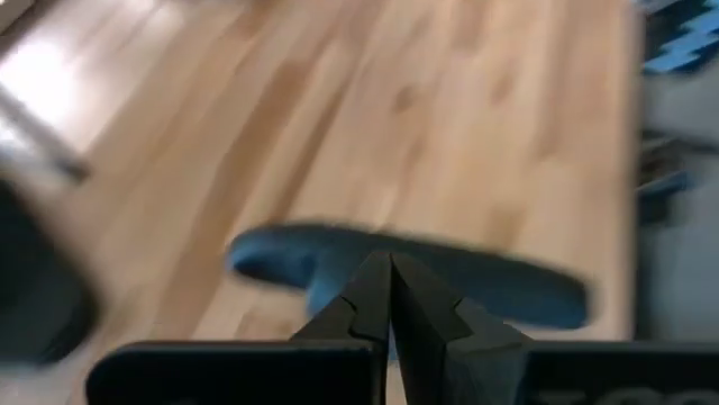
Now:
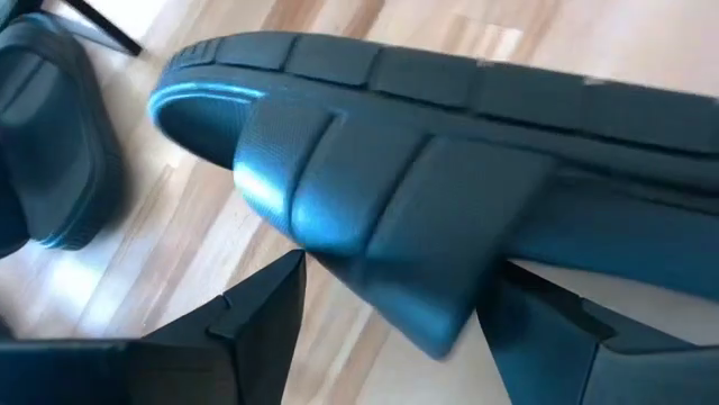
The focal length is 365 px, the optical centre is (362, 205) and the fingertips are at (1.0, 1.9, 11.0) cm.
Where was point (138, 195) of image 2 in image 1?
[109, 310]
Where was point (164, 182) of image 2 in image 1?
[137, 297]
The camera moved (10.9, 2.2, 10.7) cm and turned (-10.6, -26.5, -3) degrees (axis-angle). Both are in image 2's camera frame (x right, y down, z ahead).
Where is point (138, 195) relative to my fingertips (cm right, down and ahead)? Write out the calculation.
Match in image 1: (109, 310)
Lens distortion: small
Without the rotation = (109, 310) rotated by (10.6, 26.5, 3) degrees = (311, 221)
Parallax in x = 311 − 138 = 173 px
Pixels from centre = 311 − 362 = -51 px
Depth = (focal length × move right − pixels from centre × move ahead) / parallax = (365 × 10.9 − (-51) × 10.7) / 173 = (3978.5 − (-545.7)) / 173 = 4524.2 / 173 = 26.2 cm
Right of the camera = (x − centre x) × depth / focal length = (138 − 362) × 26.2 / 365 = -16.1 cm
Down from the camera = (y − centre y) × depth / focal length = (195 − 205) × 26.2 / 365 = -0.7 cm
From the fingertips = (right, down, depth) − fingertips = (-16.1, -0.7, 26.2) − (1.0, 1.9, 11.0) = (-17.1, -2.6, 15.2) cm
Between the fingers? no
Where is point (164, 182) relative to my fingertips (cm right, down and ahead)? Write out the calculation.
Match in image 1: (137, 297)
Lens distortion: small
Without the rotation = (137, 297) rotated by (10.6, 26.5, 3) degrees = (330, 213)
Parallax in x = 330 − 164 = 166 px
Pixels from centre = 330 − 362 = -32 px
Depth = (focal length × move right − pixels from centre × move ahead) / parallax = (365 × 10.9 − (-32) × 10.7) / 166 = (3978.5 − (-342.4)) / 166 = 4320.9 / 166 = 26.0 cm
Right of the camera = (x − centre x) × depth / focal length = (164 − 362) × 26.0 / 365 = -14.1 cm
Down from the camera = (y − centre y) × depth / focal length = (182 − 205) × 26.0 / 365 = -1.6 cm
From the fingertips = (right, down, depth) − fingertips = (-14.1, -1.6, 26.0) − (1.0, 1.9, 11.0) = (-15.1, -3.5, 15.0) cm
Between the fingers? no
